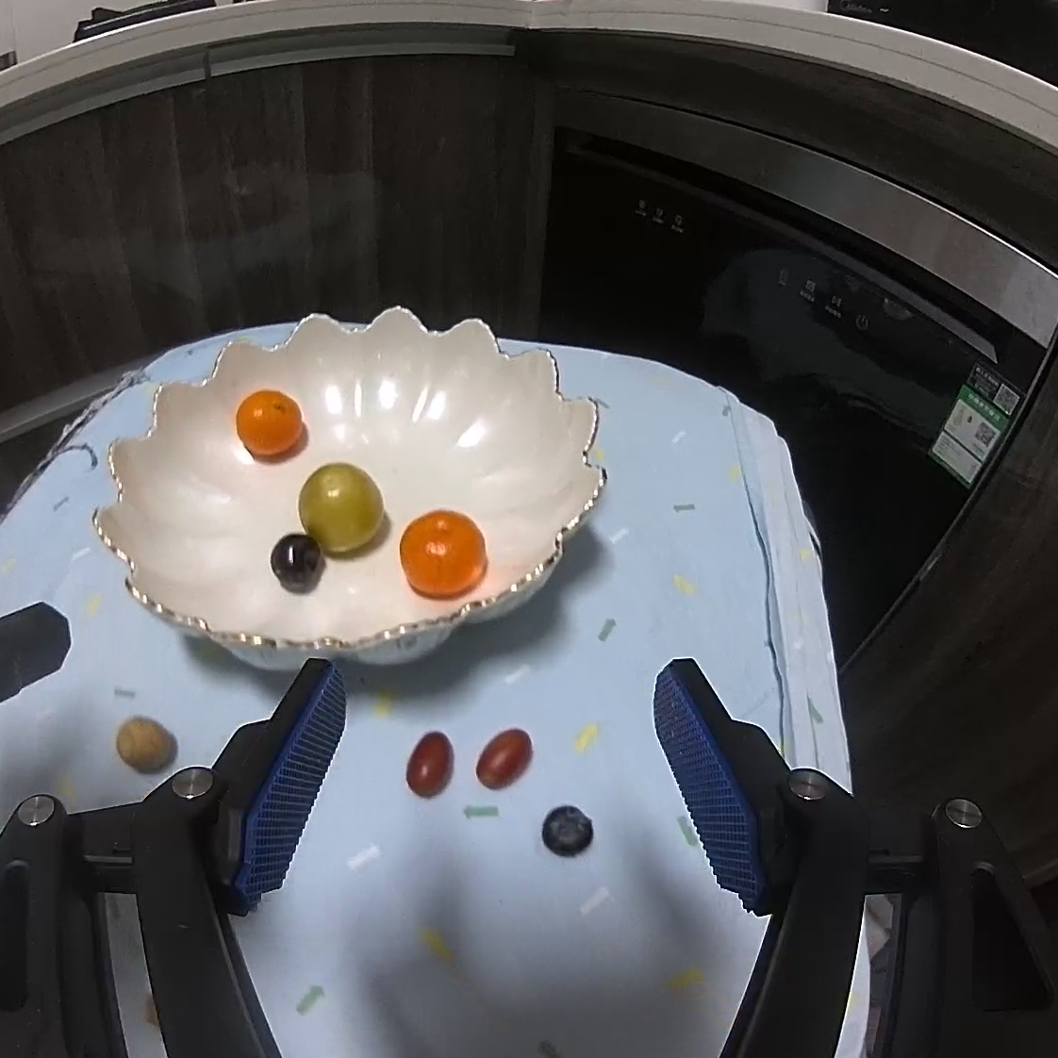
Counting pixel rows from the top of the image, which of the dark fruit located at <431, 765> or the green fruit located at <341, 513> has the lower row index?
The green fruit

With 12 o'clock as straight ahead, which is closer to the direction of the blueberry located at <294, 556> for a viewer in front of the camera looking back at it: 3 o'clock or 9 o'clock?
3 o'clock

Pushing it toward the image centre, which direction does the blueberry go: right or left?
Right

